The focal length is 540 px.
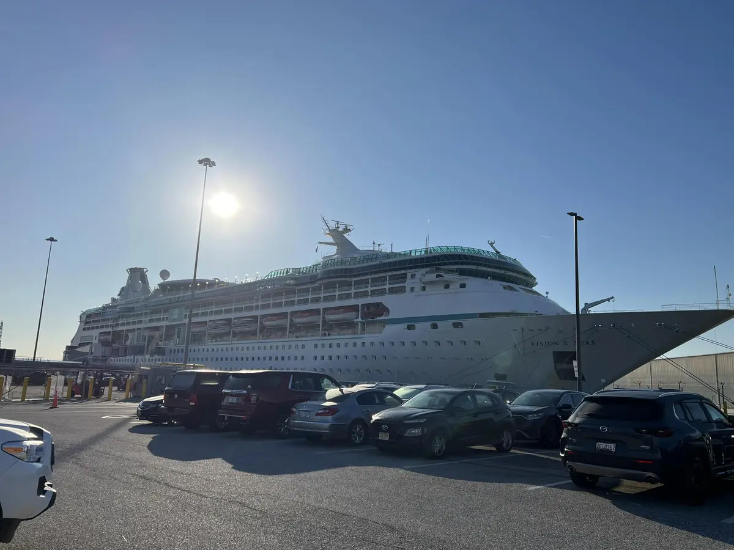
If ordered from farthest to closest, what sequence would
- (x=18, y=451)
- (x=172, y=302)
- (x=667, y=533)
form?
(x=172, y=302)
(x=667, y=533)
(x=18, y=451)

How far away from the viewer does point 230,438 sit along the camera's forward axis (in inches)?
537

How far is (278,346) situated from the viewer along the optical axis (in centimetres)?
4400

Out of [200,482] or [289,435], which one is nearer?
[200,482]

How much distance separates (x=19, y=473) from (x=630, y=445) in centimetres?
698

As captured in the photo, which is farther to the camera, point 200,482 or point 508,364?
point 508,364

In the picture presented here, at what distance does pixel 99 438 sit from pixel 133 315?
6029cm

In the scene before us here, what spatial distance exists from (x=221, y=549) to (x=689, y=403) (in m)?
6.86

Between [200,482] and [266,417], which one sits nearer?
[200,482]

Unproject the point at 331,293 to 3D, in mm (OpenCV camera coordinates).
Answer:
(-2733, 1378, 41344)

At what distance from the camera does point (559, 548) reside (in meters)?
5.00

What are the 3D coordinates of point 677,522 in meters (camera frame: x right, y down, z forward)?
(3.52, 2.80, 6.13)

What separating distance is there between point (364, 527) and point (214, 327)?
167 ft

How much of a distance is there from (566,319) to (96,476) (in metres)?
24.5

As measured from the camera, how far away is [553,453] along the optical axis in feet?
40.9

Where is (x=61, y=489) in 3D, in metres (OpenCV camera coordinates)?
(-3.92, 2.75, 6.95)

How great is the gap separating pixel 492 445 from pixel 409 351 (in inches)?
852

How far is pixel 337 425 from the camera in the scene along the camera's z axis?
12344mm

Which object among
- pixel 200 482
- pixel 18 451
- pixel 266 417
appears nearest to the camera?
pixel 18 451

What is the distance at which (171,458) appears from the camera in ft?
32.1

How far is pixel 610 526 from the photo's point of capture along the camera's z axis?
5.86 metres

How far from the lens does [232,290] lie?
169 ft

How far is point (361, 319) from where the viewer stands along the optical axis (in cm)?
3803
